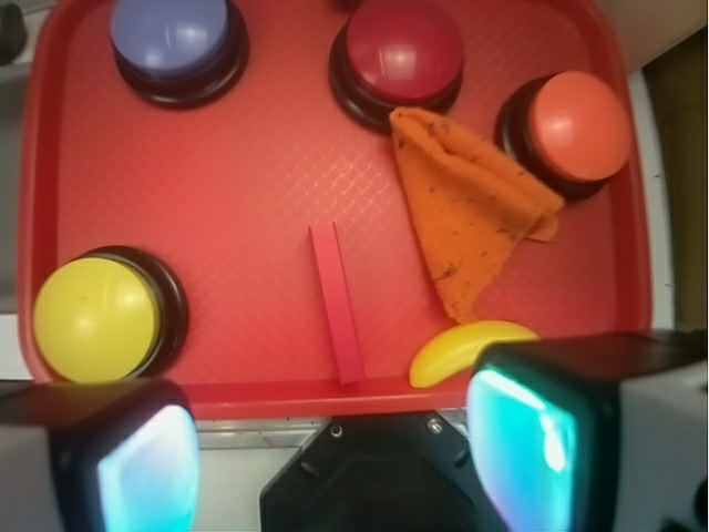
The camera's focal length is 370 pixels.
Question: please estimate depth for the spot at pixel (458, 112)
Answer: about 24.4cm

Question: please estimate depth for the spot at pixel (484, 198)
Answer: about 19.6cm

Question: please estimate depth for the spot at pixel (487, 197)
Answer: about 19.4cm

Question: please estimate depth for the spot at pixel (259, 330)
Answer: about 22.8cm

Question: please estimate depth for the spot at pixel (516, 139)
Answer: about 22.6cm

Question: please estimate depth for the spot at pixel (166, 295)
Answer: about 20.6cm

